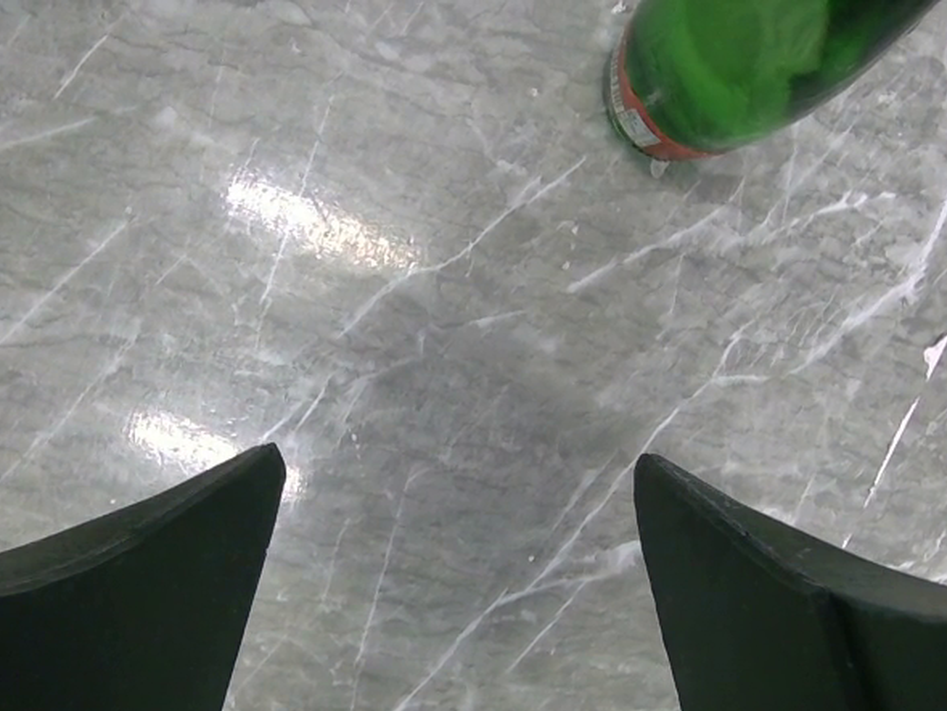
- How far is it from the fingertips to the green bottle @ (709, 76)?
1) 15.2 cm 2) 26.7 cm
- 1) 15.2 cm
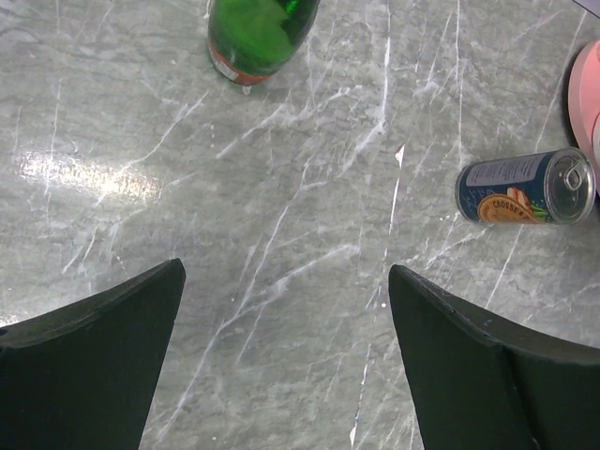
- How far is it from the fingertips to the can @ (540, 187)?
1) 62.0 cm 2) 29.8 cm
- 2) 29.8 cm
